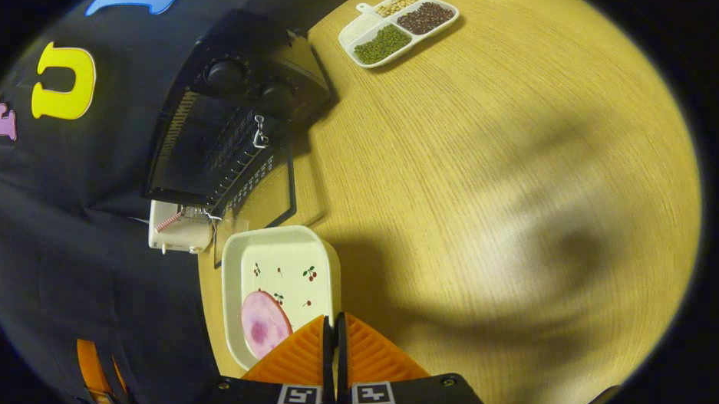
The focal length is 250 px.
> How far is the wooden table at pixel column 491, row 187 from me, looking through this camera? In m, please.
0.153 metres
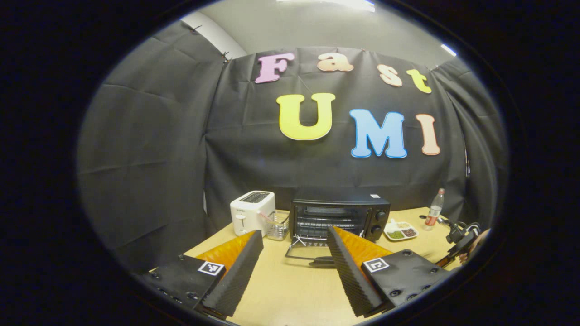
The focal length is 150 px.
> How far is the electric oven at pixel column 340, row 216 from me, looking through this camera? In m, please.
0.612 metres
